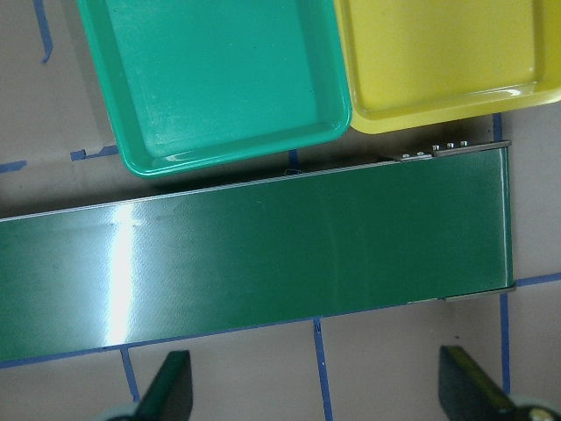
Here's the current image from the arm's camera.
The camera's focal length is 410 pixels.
What's the camera depth reading for the point at (202, 203) (millimeters)? No need to be exact. Roughly 405 millimeters.
What's the camera depth reading for the point at (518, 67) (millimeters)? No need to be exact. Roughly 448 millimeters.
What's the camera depth reading for the point at (434, 319) (millimeters)? No need to be exact. Roughly 511 millimeters.
What's the camera depth reading for the point at (197, 237) (millimeters)? No need to be exact. Roughly 412 millimeters.
What's the camera depth reading for the point at (273, 301) (millimeters)? No need to be exact. Roughly 427 millimeters.
What's the camera depth reading for the point at (217, 101) (millimeters)? No need to be exact. Roughly 448 millimeters.
Give the depth of the point at (147, 115) relative to the camera. [millimeters] No need to be exact. Approximately 450 millimeters.
how far the point at (147, 115) from the point at (197, 237)
[millimeters] No need to be exact. Approximately 151 millimeters.
